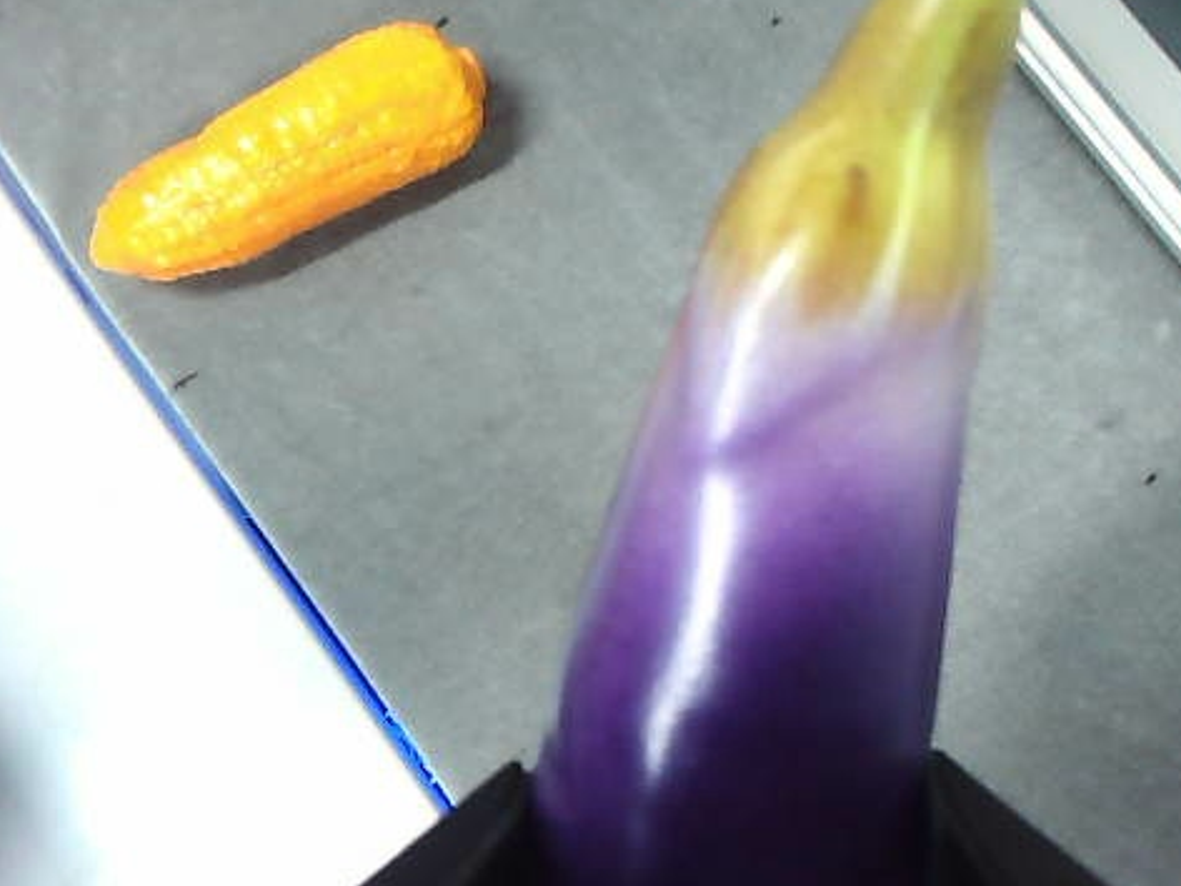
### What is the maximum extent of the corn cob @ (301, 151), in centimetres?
14.1 centimetres

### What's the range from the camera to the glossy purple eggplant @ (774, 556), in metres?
0.098 metres

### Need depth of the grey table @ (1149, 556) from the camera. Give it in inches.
15.4 inches

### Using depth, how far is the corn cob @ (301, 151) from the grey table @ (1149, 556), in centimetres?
31.1 centimetres

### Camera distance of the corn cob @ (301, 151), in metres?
0.359 metres

